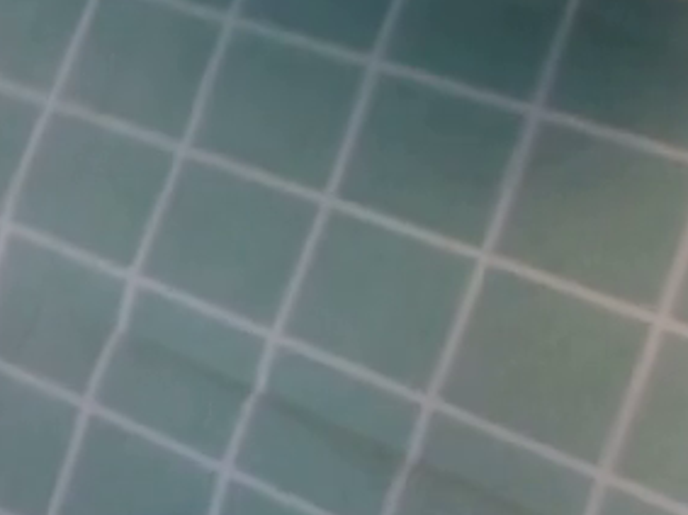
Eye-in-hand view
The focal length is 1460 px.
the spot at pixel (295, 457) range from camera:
0.384 metres
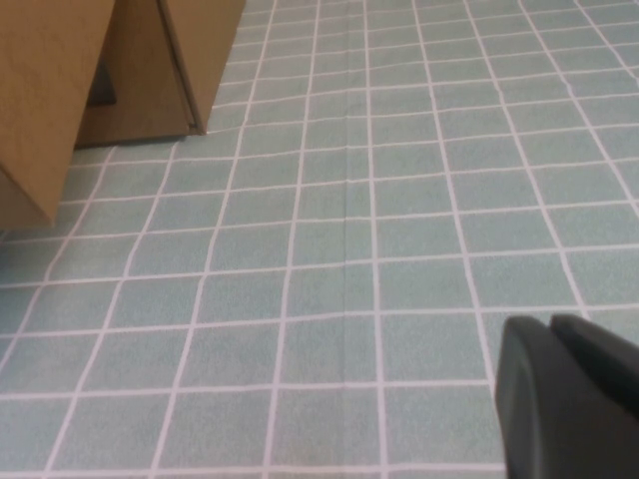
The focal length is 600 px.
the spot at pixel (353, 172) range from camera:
0.400 metres
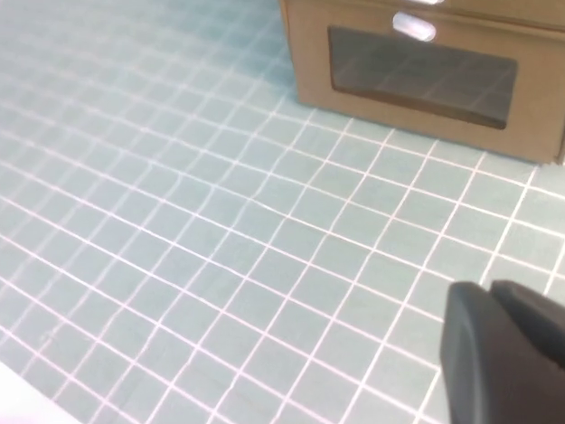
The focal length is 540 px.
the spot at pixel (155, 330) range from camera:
0.510 metres
